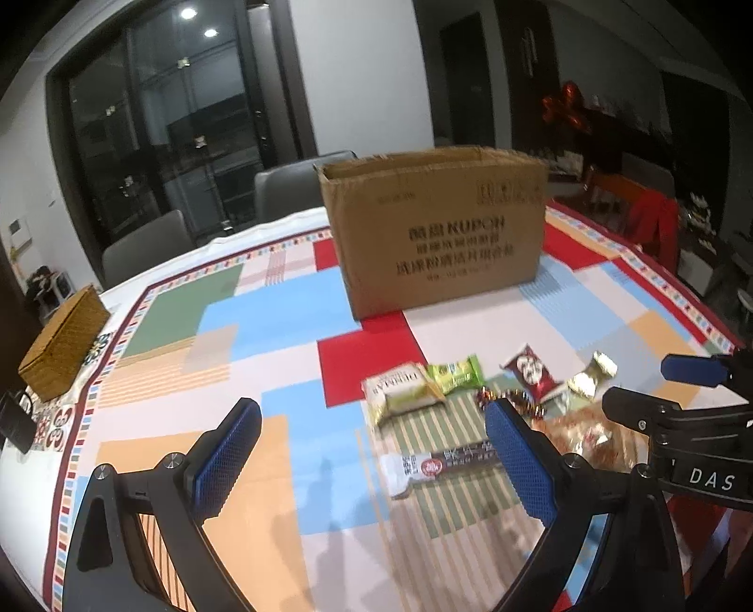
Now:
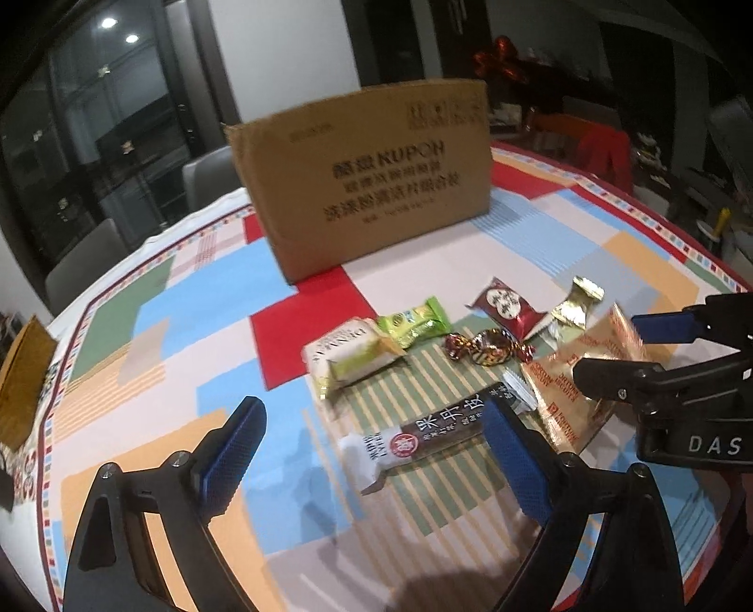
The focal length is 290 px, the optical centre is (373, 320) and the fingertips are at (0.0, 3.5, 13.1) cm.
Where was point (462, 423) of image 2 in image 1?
[477, 458]
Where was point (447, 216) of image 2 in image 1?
[498, 280]
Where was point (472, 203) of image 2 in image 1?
[521, 271]
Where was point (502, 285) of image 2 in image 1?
[531, 354]
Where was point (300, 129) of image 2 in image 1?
[387, 194]
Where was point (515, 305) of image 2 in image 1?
[537, 373]
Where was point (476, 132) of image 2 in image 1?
[534, 210]
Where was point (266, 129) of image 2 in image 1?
[358, 189]
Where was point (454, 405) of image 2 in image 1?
[474, 444]
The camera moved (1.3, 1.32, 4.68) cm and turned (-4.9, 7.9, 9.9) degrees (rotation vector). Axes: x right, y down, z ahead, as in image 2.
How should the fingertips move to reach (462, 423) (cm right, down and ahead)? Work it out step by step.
Same point in image 1: (477, 458)
Lens distortion: too large to triangulate
Depth ≈ 13.4 cm
Right of the camera ≈ 4.4 cm
Down from the camera ≈ 5.2 cm
From the fingertips = (right, down, depth) − fingertips = (4.4, 5.2, 13.4) − (0.0, 3.5, 13.1) = (4.4, 1.7, 0.3) cm
Between the fingers? maybe
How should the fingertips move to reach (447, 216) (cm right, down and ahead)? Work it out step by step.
Same point in image 1: (498, 280)
Lens distortion: too large to triangulate
Depth ≈ 27.1 cm
Right of the camera ≈ 7.4 cm
Down from the camera ≈ -10.4 cm
From the fingertips = (right, down, depth) − fingertips = (7.4, -10.4, 27.1) − (0.0, 3.5, 13.1) = (7.4, -13.9, 14.0) cm
Between the fingers? no
